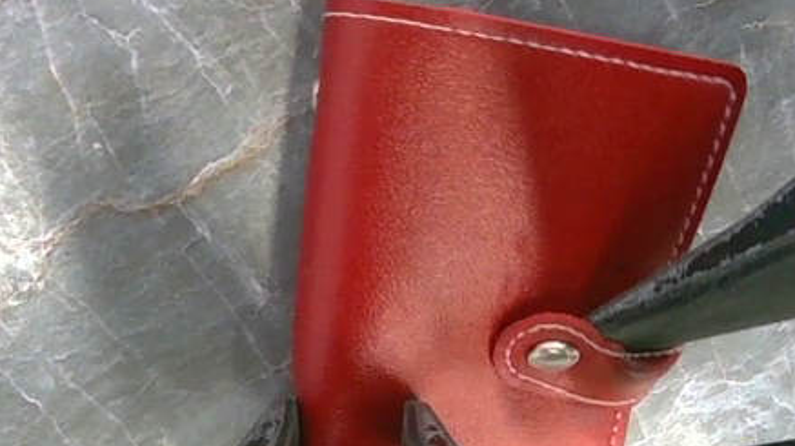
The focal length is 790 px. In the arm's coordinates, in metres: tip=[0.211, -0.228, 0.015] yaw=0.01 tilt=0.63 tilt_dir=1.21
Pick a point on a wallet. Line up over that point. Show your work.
Wallet: at (521, 139)
Going straight down, the gripper lands at: (349, 421)
Gap right in the image ≈ 0.029 m
Gap up in the image ≈ 0.052 m
Image right, in the arm's axes = (cos(yaw), sin(yaw)) = (cos(0.01), sin(0.01)) = (1.000, 0.010)
Image up, in the arm's axes = (-sin(yaw), cos(yaw)) = (-0.010, 1.000)
Move = gap right × image right + gap up × image up = 0.029 × (1.000, 0.010) + 0.052 × (-0.010, 1.000) = (0.028, 0.052) m
New position = tip + move = (0.211, -0.228) + (0.028, 0.052) = (0.239, -0.176) m
Length of the move = √(0.028² + 0.052²) = 0.059 m
Already lined up (within 0.02 m)? 0.059 ≥ 0.02, so no
